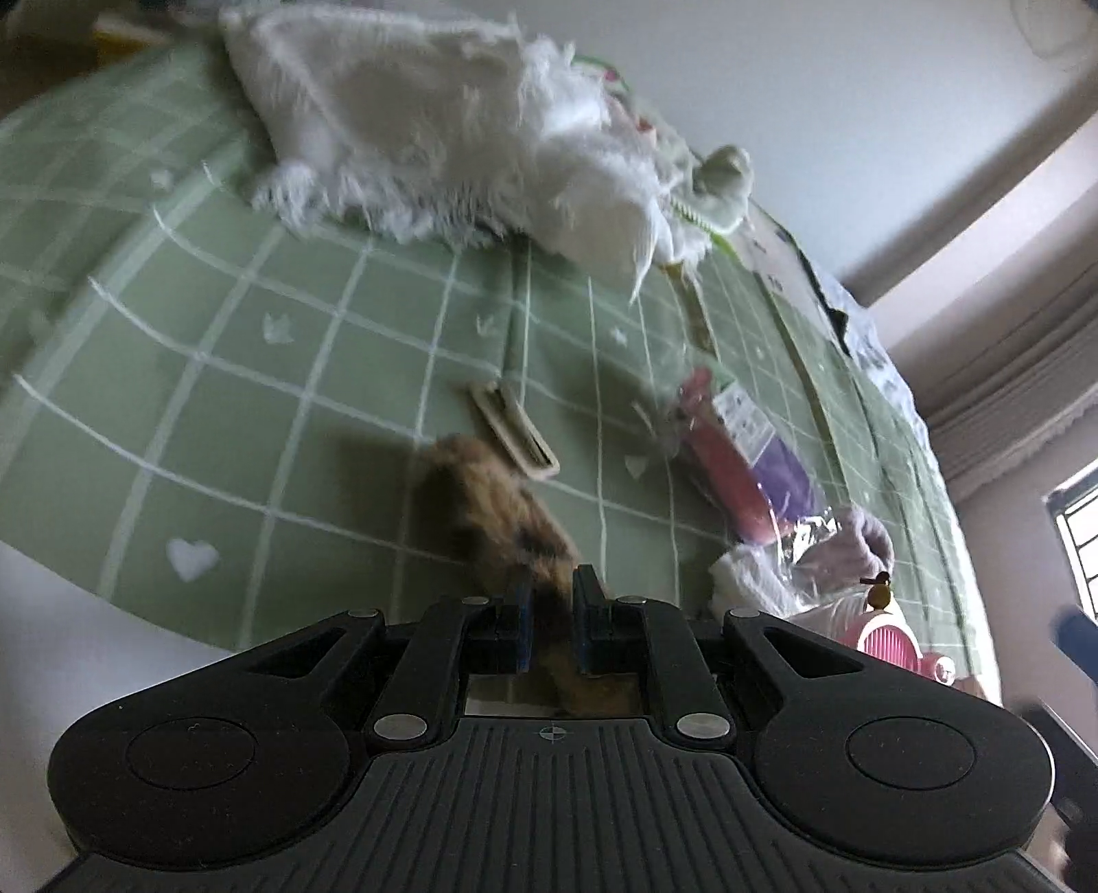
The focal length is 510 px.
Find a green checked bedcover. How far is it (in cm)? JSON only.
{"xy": [205, 384], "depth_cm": 15.4}
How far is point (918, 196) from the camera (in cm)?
106.4
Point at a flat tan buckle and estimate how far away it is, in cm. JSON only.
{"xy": [513, 428], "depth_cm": 22.7}
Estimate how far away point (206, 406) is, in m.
0.152
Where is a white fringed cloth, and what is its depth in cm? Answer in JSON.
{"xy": [439, 116], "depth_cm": 22.9}
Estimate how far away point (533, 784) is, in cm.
5.2
